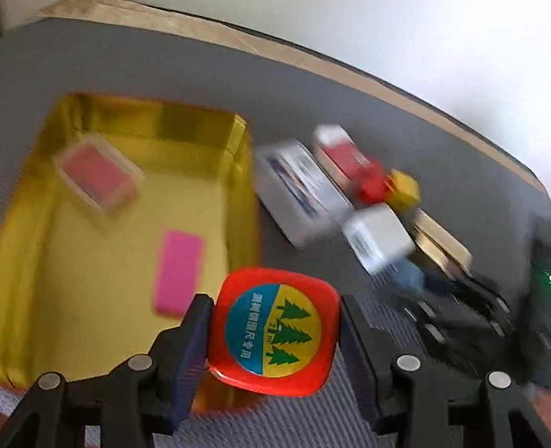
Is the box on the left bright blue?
No, the box on the left is yellowish-gold.
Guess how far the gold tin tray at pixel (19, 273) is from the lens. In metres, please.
0.176
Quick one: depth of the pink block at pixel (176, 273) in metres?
0.210
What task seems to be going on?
Sorting small items into a box
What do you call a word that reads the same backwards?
A palindrome
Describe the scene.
A black gripper holds a rounded red object with a colorful round label above a dark gray surface. On the left is an open yellowish box with a couple of pinkish items inside. Several small red, white, gray and yellow objects are clustered to the right of the box.
